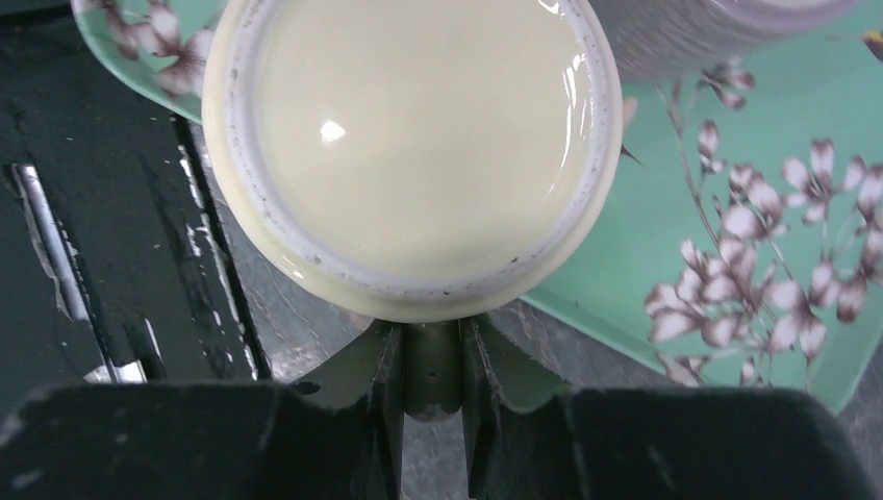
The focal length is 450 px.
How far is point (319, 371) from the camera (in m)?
0.083
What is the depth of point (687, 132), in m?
0.249
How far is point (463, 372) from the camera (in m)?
0.112
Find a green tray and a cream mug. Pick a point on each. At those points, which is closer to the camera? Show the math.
Green tray: pixel (718, 278), depth ≈ 25.8 cm
Cream mug: pixel (412, 120), depth ≈ 10.4 cm
Comparison: 10.4 < 25.8
Closer to the camera: cream mug
